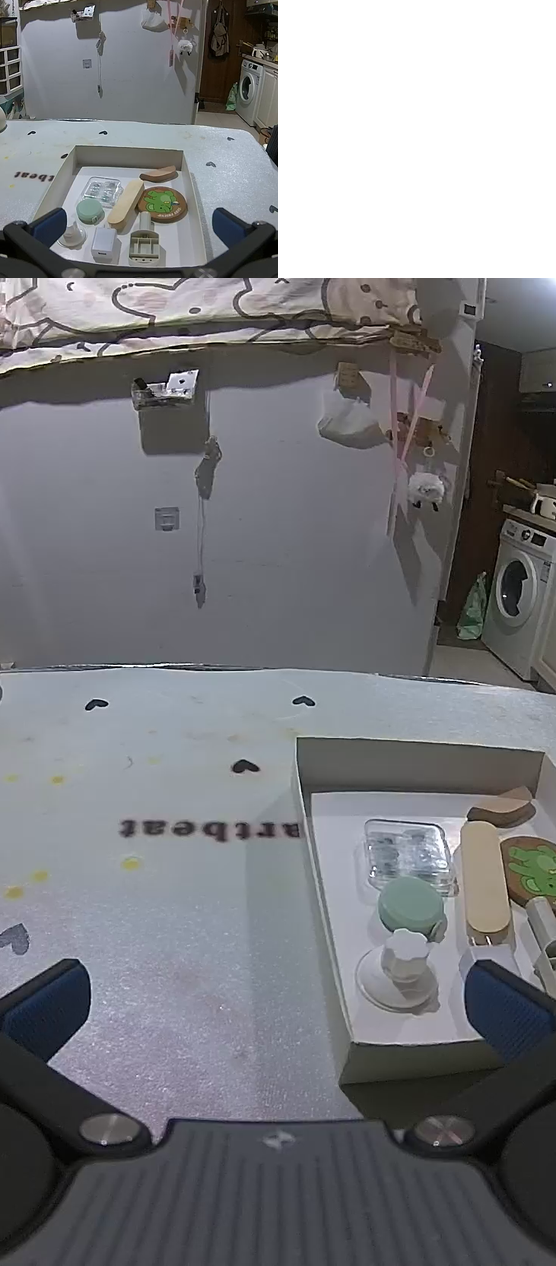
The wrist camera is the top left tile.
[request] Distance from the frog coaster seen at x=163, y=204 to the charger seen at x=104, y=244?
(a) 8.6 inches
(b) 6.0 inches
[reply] (b)
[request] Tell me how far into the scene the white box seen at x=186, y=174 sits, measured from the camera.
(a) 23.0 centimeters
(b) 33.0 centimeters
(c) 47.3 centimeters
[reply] (c)
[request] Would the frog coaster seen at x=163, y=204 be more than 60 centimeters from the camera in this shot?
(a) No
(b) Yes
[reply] (a)
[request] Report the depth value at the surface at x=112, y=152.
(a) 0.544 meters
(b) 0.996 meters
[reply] (a)
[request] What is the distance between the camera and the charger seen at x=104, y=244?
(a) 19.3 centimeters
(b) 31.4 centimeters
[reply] (b)
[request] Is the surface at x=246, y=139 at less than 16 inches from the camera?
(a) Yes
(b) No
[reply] (b)
